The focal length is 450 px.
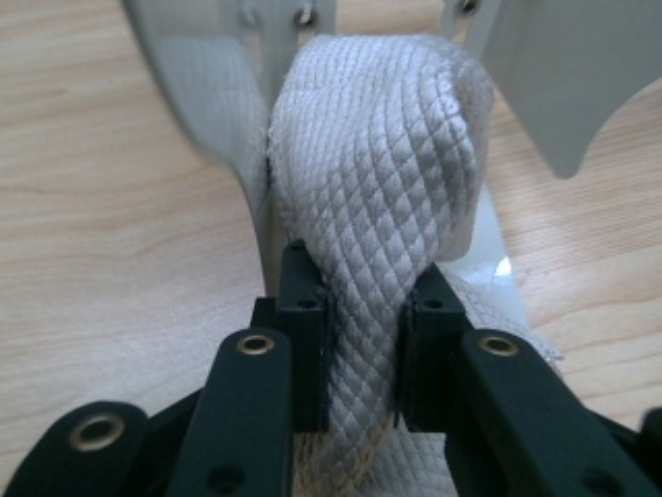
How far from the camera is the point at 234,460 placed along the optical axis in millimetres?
50

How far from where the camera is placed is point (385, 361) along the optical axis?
0.084m

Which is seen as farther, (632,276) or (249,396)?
(632,276)

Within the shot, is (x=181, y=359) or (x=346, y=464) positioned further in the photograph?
(x=181, y=359)

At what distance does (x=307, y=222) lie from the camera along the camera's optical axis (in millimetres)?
92

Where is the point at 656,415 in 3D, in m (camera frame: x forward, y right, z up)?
(0.062, 0.043, -0.022)

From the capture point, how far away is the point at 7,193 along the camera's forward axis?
178mm

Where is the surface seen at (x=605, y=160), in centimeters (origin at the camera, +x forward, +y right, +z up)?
(20.3, 12.0, 3.9)

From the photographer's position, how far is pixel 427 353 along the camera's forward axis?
0.260 feet

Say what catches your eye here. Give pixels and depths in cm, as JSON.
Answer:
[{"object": "white quilted cloth", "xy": [375, 156], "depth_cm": 8.3}]

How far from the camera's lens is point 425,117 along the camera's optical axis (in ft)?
0.263

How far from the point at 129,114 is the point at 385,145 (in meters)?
0.168

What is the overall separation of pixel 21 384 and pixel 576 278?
196 millimetres

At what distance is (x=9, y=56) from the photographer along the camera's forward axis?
224mm

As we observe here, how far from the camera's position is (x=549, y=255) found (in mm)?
175

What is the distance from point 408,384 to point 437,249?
0.083 feet

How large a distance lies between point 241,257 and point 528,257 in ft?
0.358

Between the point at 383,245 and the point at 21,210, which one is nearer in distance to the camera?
the point at 383,245
